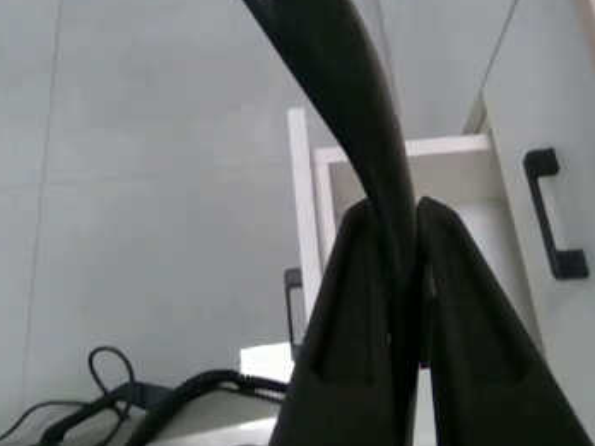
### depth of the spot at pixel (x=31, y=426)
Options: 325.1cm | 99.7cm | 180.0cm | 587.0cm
99.7cm

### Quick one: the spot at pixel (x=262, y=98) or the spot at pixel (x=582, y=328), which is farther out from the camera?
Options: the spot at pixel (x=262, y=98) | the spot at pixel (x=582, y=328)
the spot at pixel (x=262, y=98)

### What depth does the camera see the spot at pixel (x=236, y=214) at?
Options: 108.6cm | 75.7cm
108.6cm

